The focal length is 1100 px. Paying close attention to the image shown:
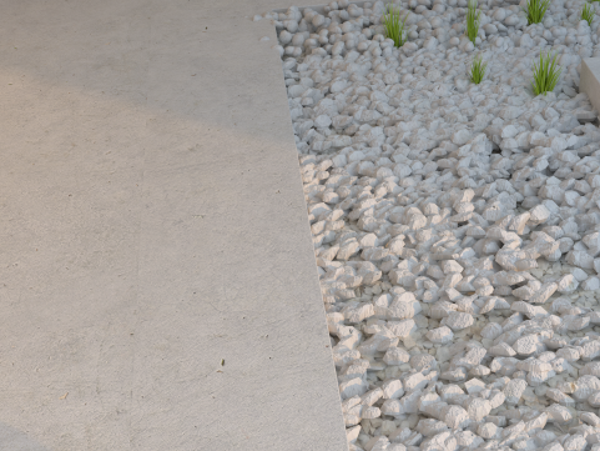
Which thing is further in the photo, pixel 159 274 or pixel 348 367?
pixel 159 274

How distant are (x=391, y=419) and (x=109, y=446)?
54 centimetres

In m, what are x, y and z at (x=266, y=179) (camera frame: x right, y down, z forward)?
(-0.08, -0.11, 2.79)

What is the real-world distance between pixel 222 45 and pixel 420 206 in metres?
1.10

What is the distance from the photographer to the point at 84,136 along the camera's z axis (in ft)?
9.97

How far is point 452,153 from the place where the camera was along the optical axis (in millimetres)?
2873

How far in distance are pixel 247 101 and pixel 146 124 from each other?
29 centimetres

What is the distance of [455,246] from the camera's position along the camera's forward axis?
253cm

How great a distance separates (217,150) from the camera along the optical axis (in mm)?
2927

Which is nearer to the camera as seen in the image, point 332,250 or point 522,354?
point 522,354

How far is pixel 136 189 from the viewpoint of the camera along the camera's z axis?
2.79 m

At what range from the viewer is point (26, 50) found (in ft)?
11.6

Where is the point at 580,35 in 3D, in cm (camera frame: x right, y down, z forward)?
(85, -57, 338)

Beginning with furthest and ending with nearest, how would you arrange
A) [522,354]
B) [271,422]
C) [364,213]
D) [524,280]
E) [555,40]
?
1. [555,40]
2. [364,213]
3. [524,280]
4. [522,354]
5. [271,422]

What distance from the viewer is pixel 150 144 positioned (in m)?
2.98

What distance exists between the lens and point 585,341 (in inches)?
86.8

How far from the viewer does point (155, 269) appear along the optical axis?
2489 millimetres

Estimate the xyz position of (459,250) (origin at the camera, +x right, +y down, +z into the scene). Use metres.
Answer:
(0.36, 0.06, 2.50)

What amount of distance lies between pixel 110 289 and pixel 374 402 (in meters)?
0.67

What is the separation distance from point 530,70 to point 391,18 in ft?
1.54

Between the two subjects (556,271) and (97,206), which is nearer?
(556,271)

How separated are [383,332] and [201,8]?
5.95ft

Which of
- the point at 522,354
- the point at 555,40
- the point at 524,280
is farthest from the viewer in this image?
the point at 555,40
